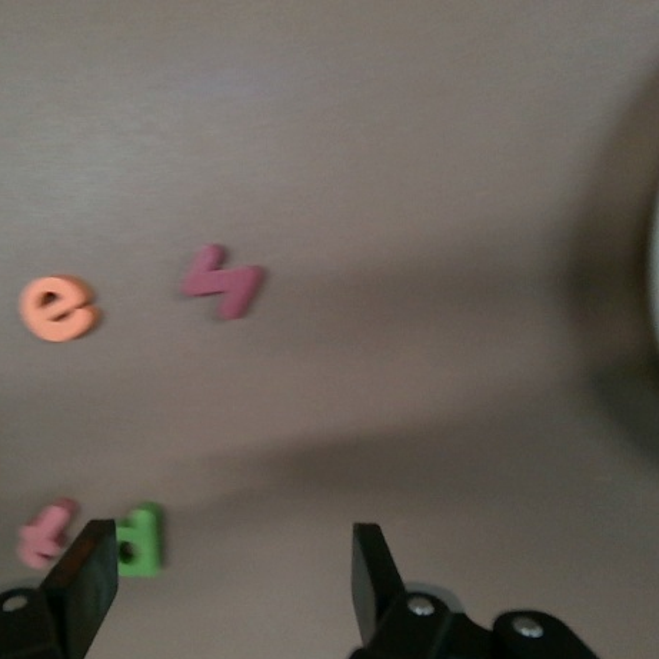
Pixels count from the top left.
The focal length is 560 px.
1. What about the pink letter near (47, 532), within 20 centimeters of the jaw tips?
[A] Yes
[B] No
A
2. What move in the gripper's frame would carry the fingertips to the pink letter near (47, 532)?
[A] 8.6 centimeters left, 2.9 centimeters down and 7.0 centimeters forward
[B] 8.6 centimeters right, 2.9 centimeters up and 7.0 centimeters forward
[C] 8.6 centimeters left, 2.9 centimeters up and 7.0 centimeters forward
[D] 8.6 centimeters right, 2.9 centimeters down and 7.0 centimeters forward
A
